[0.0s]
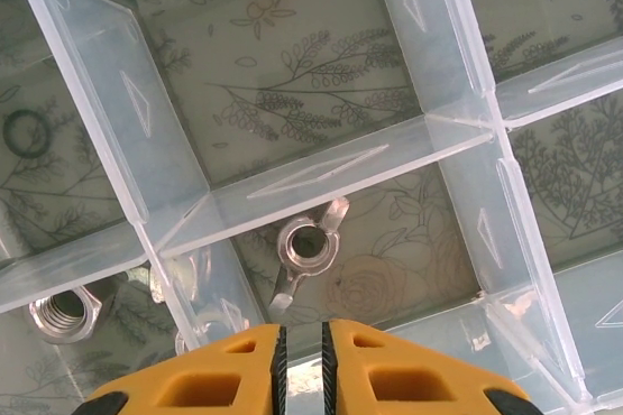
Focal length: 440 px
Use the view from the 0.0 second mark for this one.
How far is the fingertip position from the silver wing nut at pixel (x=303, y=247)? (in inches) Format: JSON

{"value_in": 2}

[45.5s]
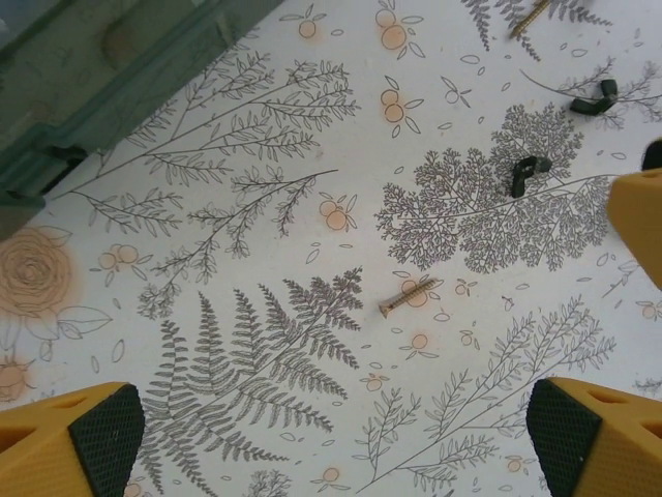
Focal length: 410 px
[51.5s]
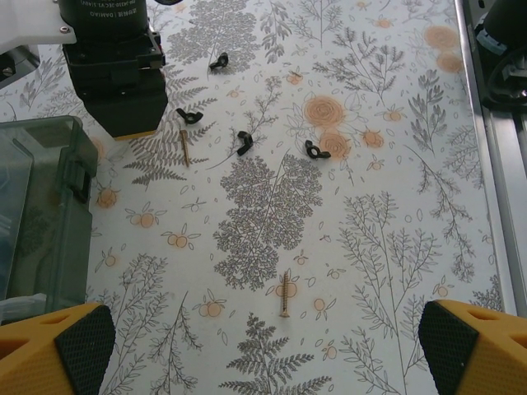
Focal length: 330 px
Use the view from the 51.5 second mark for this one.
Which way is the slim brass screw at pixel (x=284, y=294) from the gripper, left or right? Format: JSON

{"value": "right"}

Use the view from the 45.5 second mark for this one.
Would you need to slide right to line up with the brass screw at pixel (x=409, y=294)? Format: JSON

{"value": true}

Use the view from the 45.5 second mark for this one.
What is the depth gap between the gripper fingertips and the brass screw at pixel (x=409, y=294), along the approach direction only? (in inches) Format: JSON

{"value_in": 5}

